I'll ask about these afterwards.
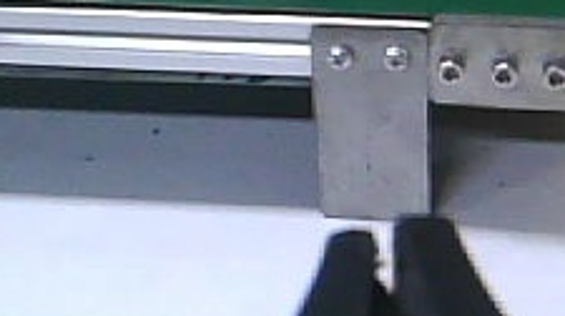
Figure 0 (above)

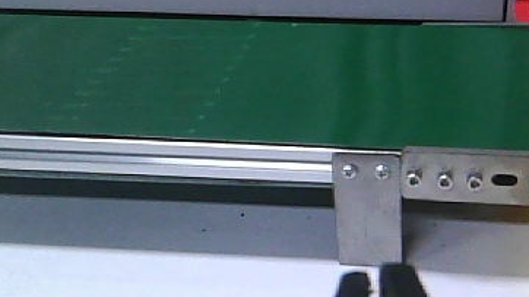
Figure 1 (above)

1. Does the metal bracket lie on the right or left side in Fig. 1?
right
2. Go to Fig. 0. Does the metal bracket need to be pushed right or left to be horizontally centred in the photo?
left
